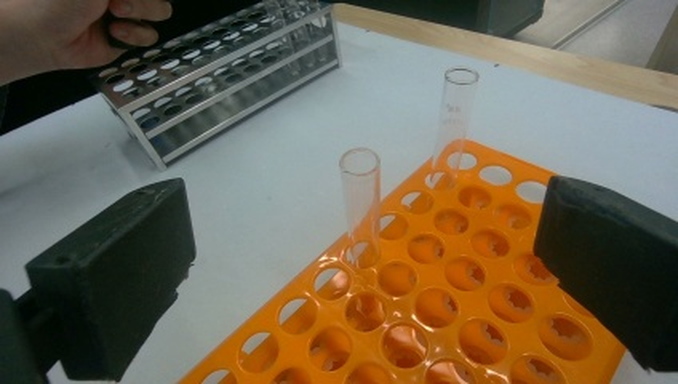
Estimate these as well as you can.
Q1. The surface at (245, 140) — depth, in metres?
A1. 0.352

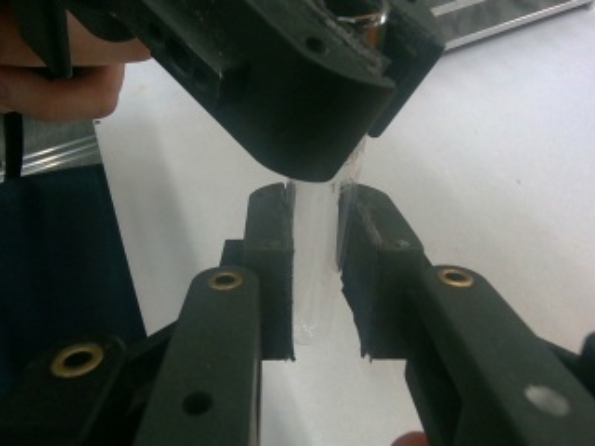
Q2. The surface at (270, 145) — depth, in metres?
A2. 0.066

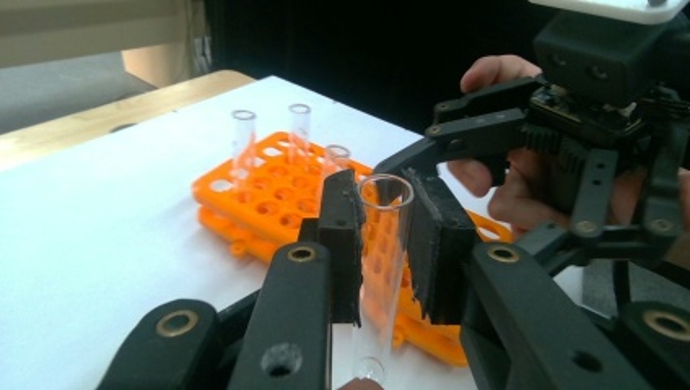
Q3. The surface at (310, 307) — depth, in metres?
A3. 0.058

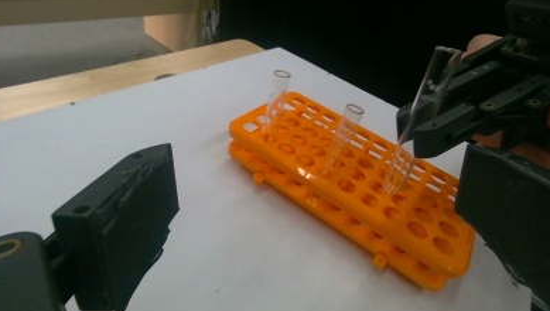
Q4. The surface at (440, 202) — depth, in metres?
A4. 0.282

